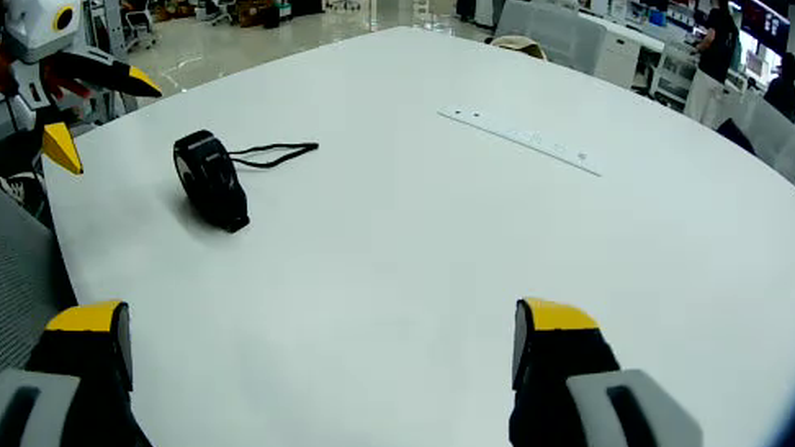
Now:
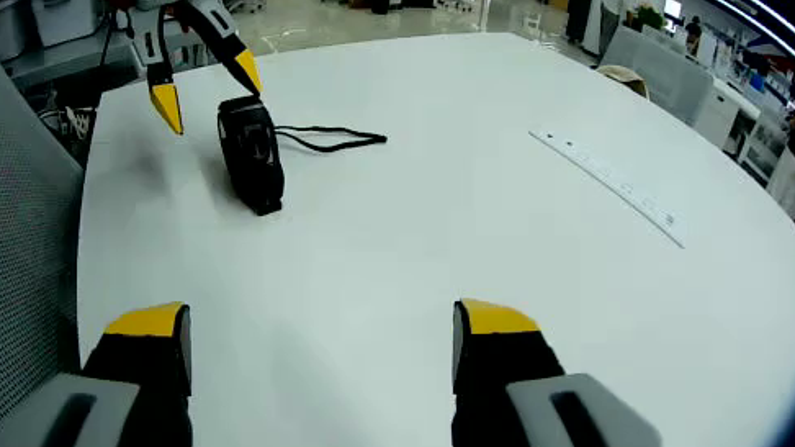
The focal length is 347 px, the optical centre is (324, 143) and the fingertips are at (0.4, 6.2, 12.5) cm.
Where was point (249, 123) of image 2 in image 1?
[208, 154]
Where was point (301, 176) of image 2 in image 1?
[256, 192]
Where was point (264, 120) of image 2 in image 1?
[219, 149]
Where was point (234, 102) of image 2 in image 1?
[188, 139]
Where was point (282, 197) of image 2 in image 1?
[248, 213]
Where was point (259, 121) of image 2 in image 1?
[216, 151]
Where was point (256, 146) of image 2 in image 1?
[219, 173]
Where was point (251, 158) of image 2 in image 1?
[214, 184]
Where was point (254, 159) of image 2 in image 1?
[219, 185]
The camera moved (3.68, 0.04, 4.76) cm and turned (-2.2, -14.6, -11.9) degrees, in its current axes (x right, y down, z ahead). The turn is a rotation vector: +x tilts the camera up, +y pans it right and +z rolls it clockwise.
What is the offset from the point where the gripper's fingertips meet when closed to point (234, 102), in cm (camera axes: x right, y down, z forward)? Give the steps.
In image 1: (188, 139)
Lens distortion: too large to triangulate
Depth ~ 30.9 cm
Right of the camera ~ -8.3 cm
Down from the camera ~ -3.8 cm
From the fingertips = (right, down, depth) - fingertips = (-8.3, -3.8, 30.9) - (0.4, 6.2, 12.5) = (-8.7, -10.0, 18.4) cm
Is that point where the fingertips would close? no
